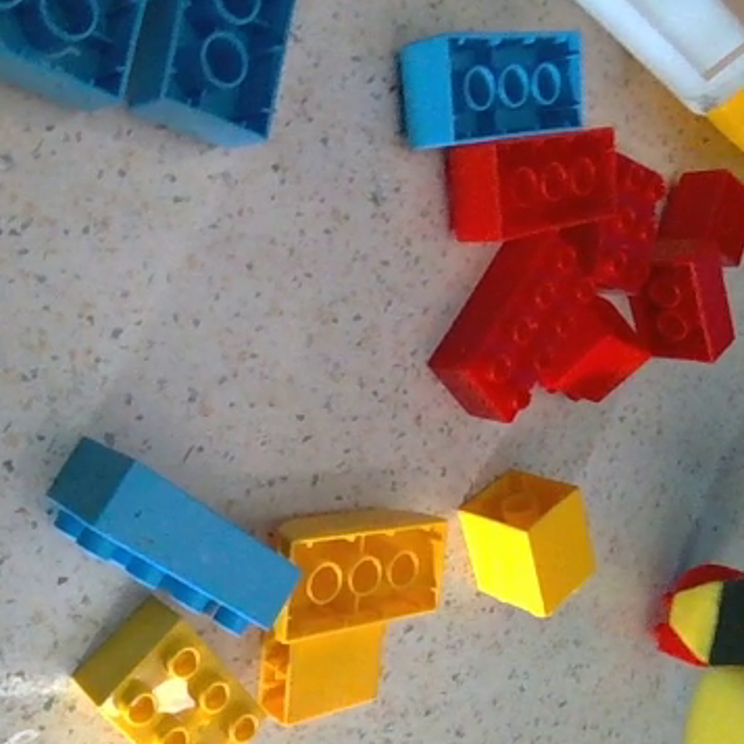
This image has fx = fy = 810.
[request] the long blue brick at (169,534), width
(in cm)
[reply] 2.5 centimetres.
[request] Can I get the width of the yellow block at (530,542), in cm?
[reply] 4.5 centimetres.
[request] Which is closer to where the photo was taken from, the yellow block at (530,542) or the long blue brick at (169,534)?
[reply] The long blue brick.
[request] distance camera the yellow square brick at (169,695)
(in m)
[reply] 0.220 metres.
